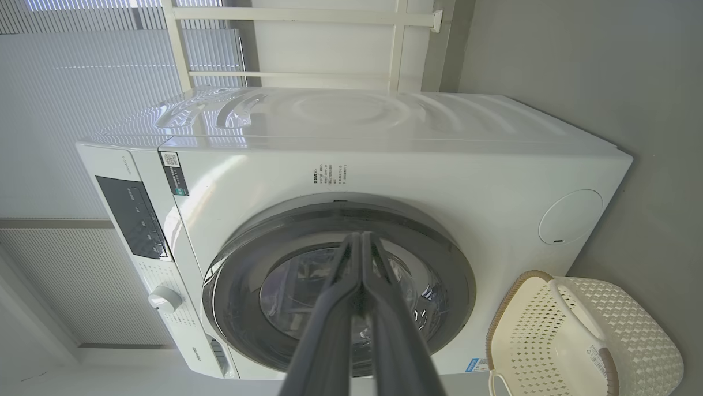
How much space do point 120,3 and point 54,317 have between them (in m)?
1.74

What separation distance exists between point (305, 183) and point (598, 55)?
1.730 ft

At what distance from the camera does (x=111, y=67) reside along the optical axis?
0.94m

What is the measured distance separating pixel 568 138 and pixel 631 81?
4.66 inches

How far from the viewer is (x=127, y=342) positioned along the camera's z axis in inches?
63.63

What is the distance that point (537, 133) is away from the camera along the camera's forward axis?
0.43 meters

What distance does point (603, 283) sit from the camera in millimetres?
394

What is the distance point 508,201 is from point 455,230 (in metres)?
0.09

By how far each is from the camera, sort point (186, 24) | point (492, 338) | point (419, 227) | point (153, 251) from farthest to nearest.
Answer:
point (186, 24) > point (492, 338) > point (153, 251) > point (419, 227)

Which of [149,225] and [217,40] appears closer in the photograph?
[149,225]

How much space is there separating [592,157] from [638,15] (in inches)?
8.94

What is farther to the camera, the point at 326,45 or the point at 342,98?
the point at 326,45

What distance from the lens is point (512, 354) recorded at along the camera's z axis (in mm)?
545

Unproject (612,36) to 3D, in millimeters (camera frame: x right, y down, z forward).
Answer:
(415, -257, 417)

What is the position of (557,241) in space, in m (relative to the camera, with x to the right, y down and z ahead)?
(0.333, 0.069, 0.443)

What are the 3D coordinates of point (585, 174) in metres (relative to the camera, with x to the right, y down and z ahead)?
(0.326, -0.033, 0.378)

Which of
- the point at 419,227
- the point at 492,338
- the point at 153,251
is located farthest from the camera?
the point at 492,338

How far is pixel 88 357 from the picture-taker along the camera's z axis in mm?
1580

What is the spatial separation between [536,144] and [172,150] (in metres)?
0.49

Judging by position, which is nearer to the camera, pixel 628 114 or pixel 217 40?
pixel 628 114

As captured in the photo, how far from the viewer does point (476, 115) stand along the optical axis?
0.50m

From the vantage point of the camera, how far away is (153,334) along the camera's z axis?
62.40 inches

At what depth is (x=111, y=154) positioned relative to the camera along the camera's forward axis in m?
0.36
